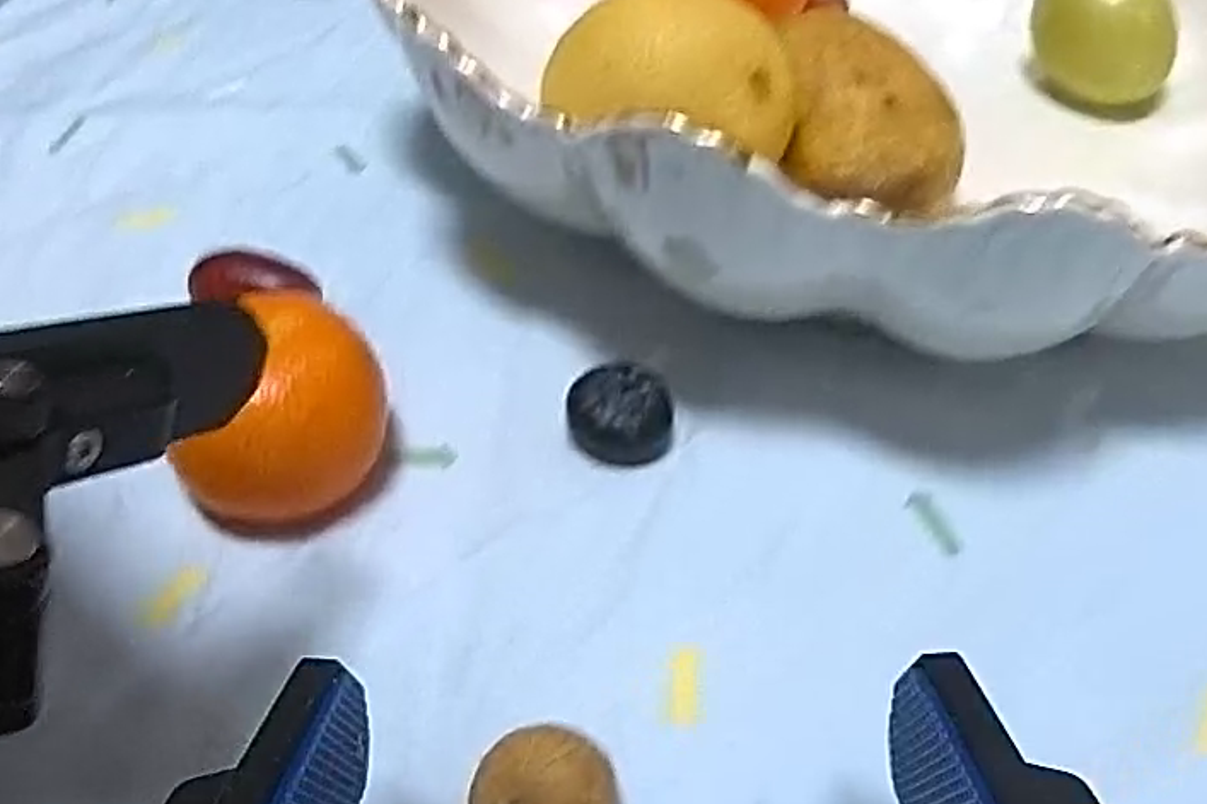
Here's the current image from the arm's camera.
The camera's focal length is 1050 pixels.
Tell me the width of the dark blueberry-like fruit in the real world. Roughly is fine. Write numbers in words. -> two centimetres
closer to camera: the dark blueberry-like fruit or the small brown longan? -> the small brown longan
